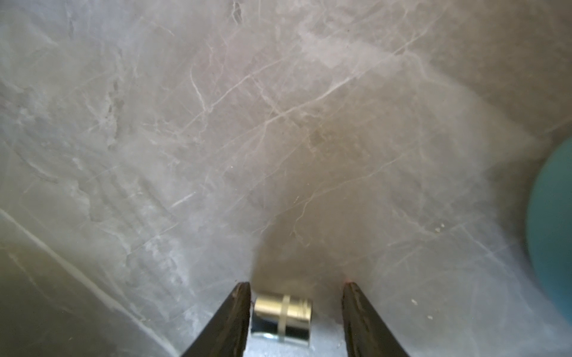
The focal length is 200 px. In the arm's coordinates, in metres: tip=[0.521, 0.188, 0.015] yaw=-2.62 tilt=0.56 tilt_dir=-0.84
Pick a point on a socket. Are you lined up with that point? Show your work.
Socket: at (281, 314)
Going straight down, the gripper lands at: (292, 289)
Offset right in the picture ≈ -0.004 m
Offset up in the picture ≈ -0.007 m
Picture right, in the arm's axes = (cos(yaw), sin(yaw)) = (cos(-2.62), sin(-2.62)) = (-0.867, -0.498)
Picture up, in the arm's axes = (-sin(yaw), cos(yaw)) = (0.498, -0.867)
Move = offset right × picture right + offset up × picture up = -0.004 × (-0.867, -0.498) + (-0.007) × (0.498, -0.867) = (0.000, 0.008) m
Target = tip + move = (0.521, 0.188) + (0.000, 0.008) = (0.521, 0.196) m
Distance to move = √(0.000² + 0.008²) = 0.008 m
Lined up (within 0.02 m)? 0.008 < 0.02, so yes
